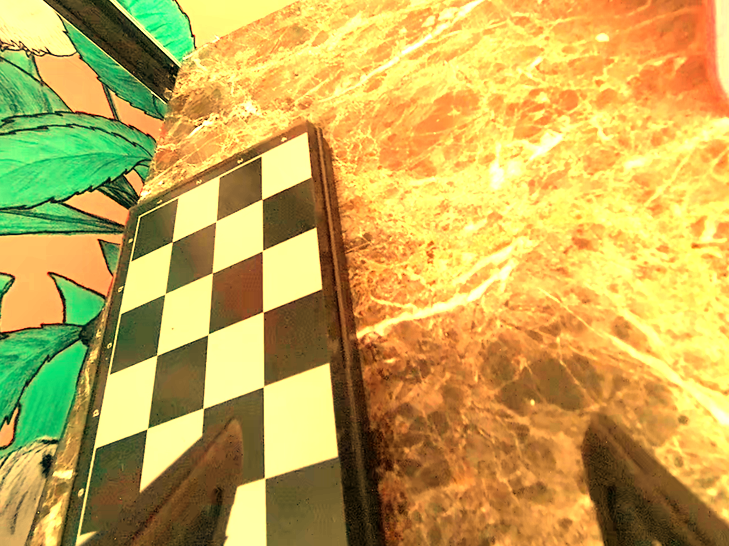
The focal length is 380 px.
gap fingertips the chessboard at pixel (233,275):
0.14 m
